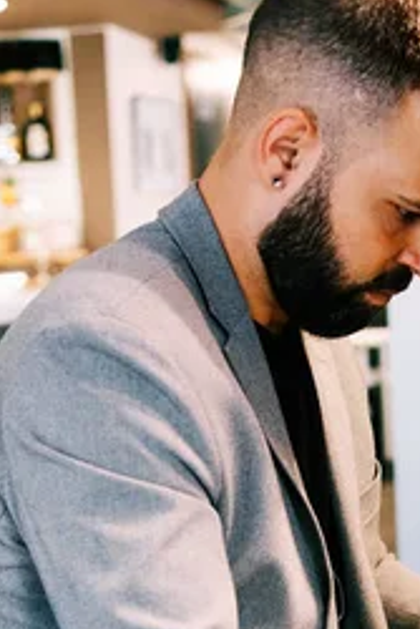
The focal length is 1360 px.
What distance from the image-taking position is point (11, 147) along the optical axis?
1107cm

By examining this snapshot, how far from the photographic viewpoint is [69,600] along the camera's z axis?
117 centimetres

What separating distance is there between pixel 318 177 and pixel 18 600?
0.51 m

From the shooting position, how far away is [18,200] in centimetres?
1116

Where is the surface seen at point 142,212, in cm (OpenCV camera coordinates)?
(-55, -83, 1148)

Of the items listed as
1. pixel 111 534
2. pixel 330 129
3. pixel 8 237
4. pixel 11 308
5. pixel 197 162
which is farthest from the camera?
pixel 197 162

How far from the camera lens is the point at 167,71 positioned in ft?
39.7

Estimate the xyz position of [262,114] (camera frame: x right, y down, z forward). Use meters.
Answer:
(0.06, -0.20, 1.44)

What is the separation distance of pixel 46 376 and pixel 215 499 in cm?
20

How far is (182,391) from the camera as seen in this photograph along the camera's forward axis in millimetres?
1240

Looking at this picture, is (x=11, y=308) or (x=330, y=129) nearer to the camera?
(x=330, y=129)

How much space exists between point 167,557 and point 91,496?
8cm

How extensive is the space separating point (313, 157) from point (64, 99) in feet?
32.3

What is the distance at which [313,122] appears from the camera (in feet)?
4.53

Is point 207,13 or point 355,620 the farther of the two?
point 207,13

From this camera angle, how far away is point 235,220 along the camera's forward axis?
1460 millimetres

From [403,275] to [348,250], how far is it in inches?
3.7

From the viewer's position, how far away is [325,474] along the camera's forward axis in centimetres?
160

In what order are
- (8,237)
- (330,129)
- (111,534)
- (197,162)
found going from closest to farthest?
(111,534), (330,129), (8,237), (197,162)

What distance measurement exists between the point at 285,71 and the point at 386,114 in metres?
0.13

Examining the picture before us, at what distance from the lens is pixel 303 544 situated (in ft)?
4.64

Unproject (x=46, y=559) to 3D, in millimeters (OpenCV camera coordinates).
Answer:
(-144, 216, 1197)

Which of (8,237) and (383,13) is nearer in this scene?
(383,13)
